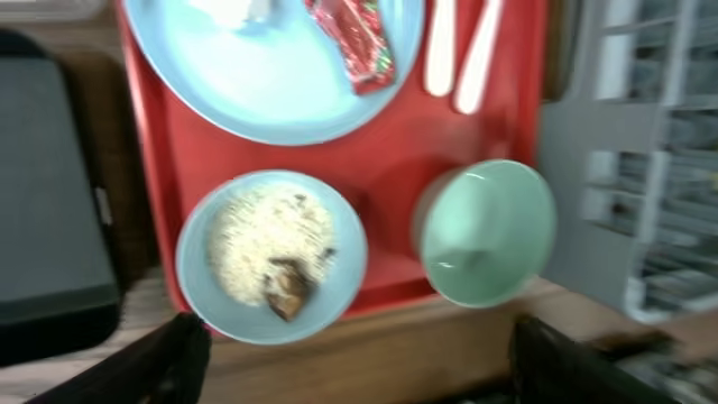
Please work out how wide the small light blue bowl near (248, 323) is. (Unit: inches)
about 4.9 inches
What distance is the small light blue bowl near (248, 323) from the camera at? (Unit: inches)
about 9.9 inches
